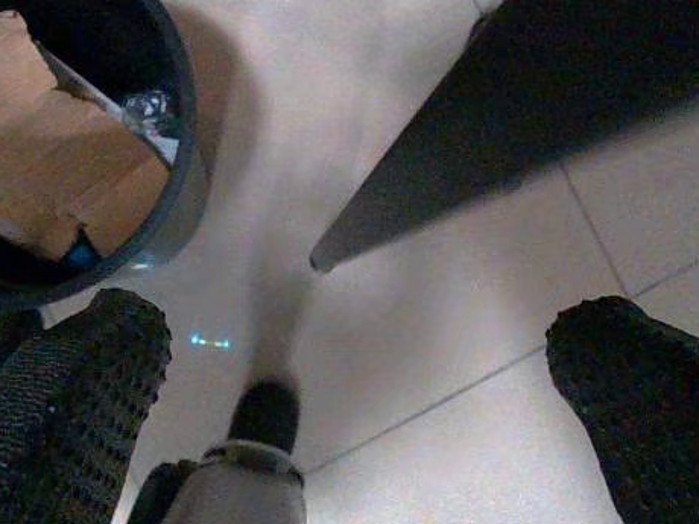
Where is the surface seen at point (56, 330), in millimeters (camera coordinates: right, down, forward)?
(-40, 9, 83)

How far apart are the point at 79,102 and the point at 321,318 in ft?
1.01

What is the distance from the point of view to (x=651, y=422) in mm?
83

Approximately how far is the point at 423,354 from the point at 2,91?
0.45m

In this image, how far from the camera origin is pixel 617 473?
8.8 cm

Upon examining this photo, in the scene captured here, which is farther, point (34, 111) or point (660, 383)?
point (34, 111)

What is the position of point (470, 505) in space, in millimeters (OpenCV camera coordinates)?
(120, 244, 624)

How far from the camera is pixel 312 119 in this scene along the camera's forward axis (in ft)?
2.08

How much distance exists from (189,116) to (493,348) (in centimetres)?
38.0

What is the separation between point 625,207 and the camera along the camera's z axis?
25.79 inches

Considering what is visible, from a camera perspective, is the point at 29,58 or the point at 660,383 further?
the point at 29,58

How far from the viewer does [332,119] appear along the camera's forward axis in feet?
2.09

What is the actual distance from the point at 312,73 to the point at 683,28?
574 mm

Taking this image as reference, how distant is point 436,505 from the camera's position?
2.041ft

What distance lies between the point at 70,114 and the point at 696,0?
51.0cm

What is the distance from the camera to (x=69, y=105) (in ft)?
1.65

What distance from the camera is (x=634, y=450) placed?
0.09 meters

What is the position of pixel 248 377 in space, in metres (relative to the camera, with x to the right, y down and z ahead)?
(-0.105, 0.119, 0.631)

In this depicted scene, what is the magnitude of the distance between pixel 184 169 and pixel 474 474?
0.42 metres

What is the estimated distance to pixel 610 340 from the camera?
0.09 meters

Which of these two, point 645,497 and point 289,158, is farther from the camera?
point 289,158
